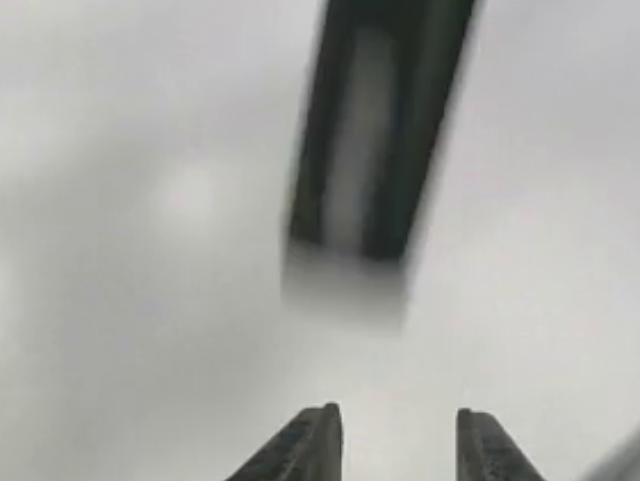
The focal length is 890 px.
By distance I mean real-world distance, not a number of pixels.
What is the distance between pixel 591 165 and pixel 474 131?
0.068 metres

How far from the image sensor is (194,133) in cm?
31.3

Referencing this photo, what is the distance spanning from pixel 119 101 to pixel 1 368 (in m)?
0.093

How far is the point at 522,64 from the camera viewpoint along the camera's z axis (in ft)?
1.305

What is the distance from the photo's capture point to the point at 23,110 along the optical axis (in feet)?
0.941

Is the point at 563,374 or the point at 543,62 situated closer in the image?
the point at 563,374

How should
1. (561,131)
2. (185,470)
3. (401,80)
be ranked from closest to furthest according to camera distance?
1. (401,80)
2. (185,470)
3. (561,131)

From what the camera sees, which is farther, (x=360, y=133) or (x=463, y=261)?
(x=463, y=261)

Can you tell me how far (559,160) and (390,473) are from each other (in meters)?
0.165

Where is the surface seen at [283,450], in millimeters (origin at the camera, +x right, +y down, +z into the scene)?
(-5, 28, 121)

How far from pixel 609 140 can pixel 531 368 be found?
124 millimetres

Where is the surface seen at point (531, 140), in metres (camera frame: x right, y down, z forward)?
(0.093, -0.044, 0.390)

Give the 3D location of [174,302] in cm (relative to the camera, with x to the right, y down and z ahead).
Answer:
(-4.6, 2.0, 29.5)

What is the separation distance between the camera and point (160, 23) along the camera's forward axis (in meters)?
0.317

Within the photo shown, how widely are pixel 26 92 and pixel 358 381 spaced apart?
0.143m

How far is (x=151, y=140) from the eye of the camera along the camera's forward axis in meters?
0.304

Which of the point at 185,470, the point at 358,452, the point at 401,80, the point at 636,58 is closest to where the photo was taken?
the point at 401,80

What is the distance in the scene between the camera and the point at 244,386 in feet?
0.981

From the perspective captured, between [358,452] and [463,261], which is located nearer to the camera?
[358,452]

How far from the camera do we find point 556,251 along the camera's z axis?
1.253 ft

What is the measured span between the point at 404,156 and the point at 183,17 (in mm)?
188

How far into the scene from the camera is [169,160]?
1.003 feet

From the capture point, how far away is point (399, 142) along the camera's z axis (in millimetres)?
153
